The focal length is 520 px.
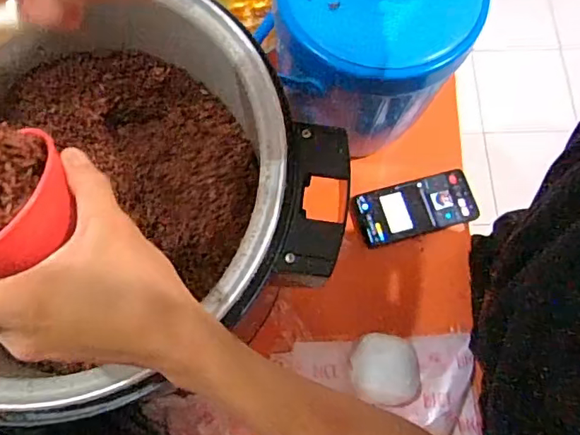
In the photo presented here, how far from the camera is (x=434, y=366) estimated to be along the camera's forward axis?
68.5 centimetres

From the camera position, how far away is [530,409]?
0.447 meters

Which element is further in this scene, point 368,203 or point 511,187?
point 511,187

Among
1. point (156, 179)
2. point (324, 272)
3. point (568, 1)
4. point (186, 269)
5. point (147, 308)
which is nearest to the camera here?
point (147, 308)

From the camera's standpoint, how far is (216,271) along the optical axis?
0.493 m

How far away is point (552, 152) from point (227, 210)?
4.987 ft

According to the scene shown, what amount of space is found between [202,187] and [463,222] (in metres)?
0.391

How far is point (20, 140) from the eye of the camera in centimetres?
28.6

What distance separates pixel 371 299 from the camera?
70.9 centimetres

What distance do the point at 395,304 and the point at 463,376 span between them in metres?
0.120

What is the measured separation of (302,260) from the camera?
1.259 ft

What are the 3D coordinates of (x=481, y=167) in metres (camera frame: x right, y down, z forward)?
(0.604, -0.157, 1.677)

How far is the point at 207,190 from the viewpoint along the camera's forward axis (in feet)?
1.720

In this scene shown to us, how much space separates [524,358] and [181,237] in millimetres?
340

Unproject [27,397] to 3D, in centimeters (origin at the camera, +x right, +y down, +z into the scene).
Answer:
(-17.2, 11.8, 33.8)

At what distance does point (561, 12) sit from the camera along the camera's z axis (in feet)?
6.270

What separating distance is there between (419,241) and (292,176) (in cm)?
38.1

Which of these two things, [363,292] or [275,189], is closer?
[275,189]

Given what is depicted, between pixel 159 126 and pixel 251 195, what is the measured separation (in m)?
0.155

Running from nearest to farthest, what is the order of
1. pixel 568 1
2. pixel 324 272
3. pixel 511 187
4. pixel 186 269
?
pixel 324 272, pixel 186 269, pixel 511 187, pixel 568 1

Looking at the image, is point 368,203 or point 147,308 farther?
point 368,203

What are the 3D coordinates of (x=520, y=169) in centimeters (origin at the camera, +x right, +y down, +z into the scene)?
(72.5, -15.3, 167.9)

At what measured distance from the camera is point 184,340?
0.276m
